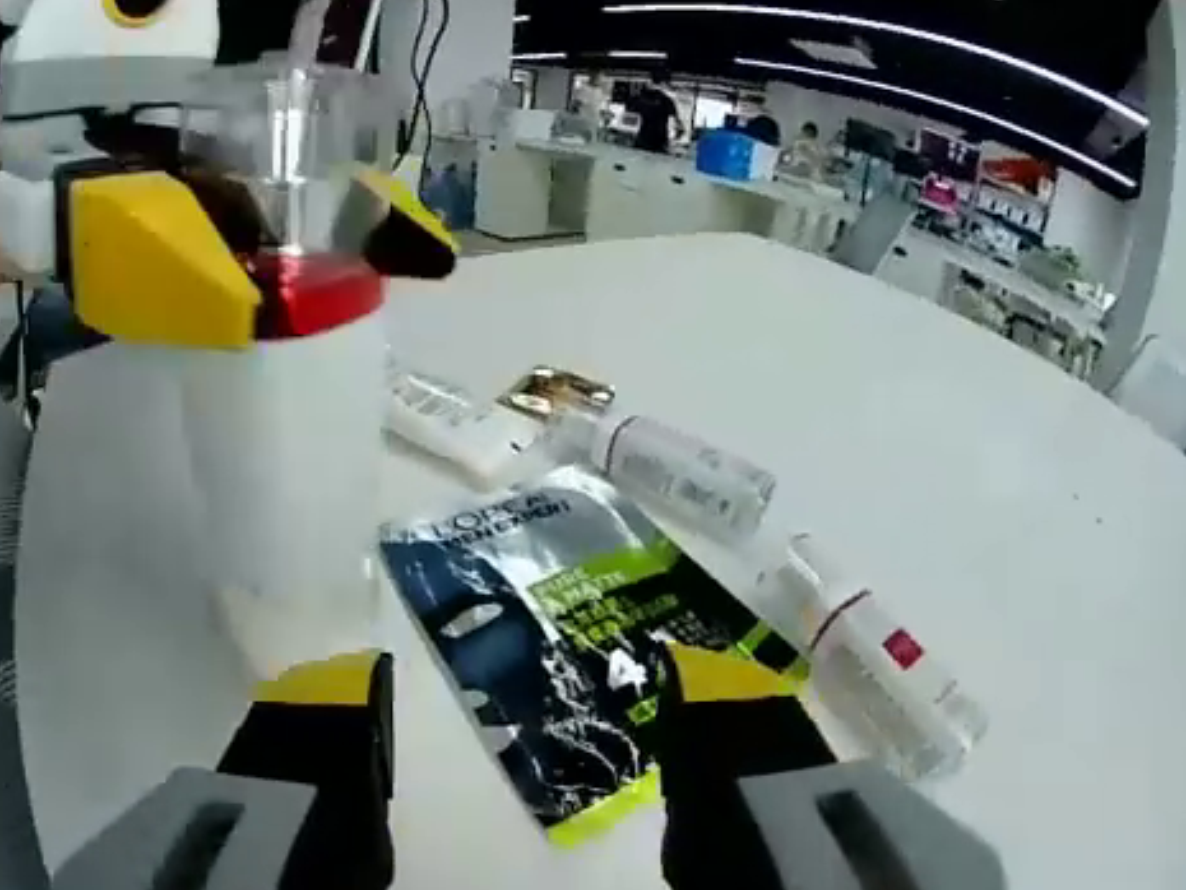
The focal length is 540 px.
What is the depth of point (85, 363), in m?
0.355
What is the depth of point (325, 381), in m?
0.092
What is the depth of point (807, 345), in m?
0.474
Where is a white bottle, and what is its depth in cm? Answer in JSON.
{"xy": [705, 485], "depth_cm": 24.0}
